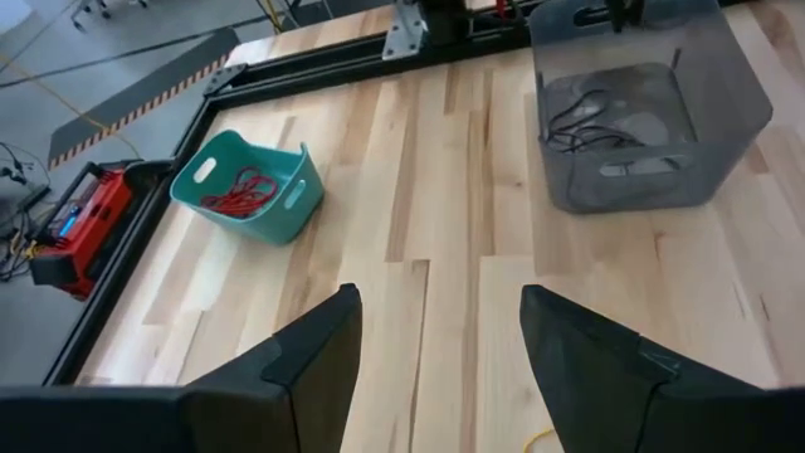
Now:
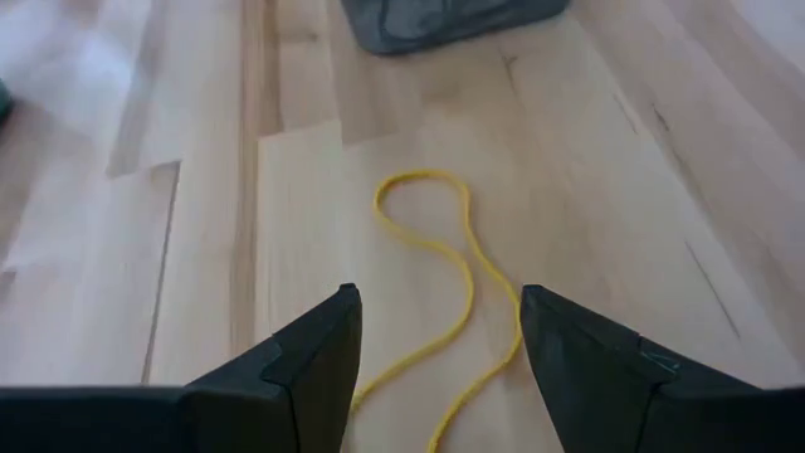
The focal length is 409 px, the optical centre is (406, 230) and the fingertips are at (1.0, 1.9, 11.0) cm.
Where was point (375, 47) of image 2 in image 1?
[563, 204]
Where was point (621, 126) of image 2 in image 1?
[733, 307]
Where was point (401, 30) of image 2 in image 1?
[583, 197]
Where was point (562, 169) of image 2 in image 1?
[683, 329]
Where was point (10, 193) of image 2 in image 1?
[328, 259]
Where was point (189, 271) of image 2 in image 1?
[437, 338]
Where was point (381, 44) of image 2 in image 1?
[567, 203]
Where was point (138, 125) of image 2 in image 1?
[402, 228]
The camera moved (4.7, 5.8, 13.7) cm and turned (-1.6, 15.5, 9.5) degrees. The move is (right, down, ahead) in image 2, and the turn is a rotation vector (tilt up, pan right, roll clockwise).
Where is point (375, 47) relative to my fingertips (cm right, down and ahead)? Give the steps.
In image 1: (563, 204)
Lens distortion: small
Corrected for the turn = (563, 204) rotated by (1.6, -15.5, -9.5) degrees = (439, 179)
Parallax in y = 179 - 47 = 132 px
Pixels from centre = 179 - 230 = -51 px
Depth = (focal length * move down - pixels from centre * move ahead) / parallax = (409 * 5.8 - (-51) * 13.7) / 132 = (2372.2 - (-698.7)) / 132 = 3070.9 / 132 = 23.3 cm
Right of the camera = (x - centre x) * depth / focal length = (375 - 406) * 23.3 / 409 = -1.8 cm
Down from the camera = (y - centre y) * depth / focal length = (47 - 230) * 23.3 / 409 = -10.4 cm
From the fingertips = (right, down, depth) - fingertips = (-1.8, -10.4, 23.3) - (1.0, 1.9, 11.0) = (-2.8, -12.3, 12.3) cm
Would closing now pinch that exact spot? no
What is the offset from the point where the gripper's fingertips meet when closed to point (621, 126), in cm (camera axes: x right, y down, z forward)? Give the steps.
In image 1: (733, 307)
Lens distortion: small
Corrected for the turn = (733, 307) rotated by (1.6, -15.5, -9.5) degrees = (586, 246)
Parallax in y = 246 - 126 = 120 px
Pixels from centre = 246 - 230 = 16 px
Depth = (focal length * move down - pixels from centre * move ahead) / parallax = (409 * 5.8 - 16 * 13.7) / 120 = (2372.2 - 219.2) / 120 = 2153 / 120 = 17.9 cm
Right of the camera = (x - centre x) * depth / focal length = (621 - 406) * 17.9 / 409 = 9.4 cm
Down from the camera = (y - centre y) * depth / focal length = (126 - 230) * 17.9 / 409 = -4.6 cm
From the fingertips = (right, down, depth) - fingertips = (9.4, -4.6, 17.9) - (1.0, 1.9, 11.0) = (8.4, -6.5, 6.9) cm
Would closing now pinch that exact spot? no
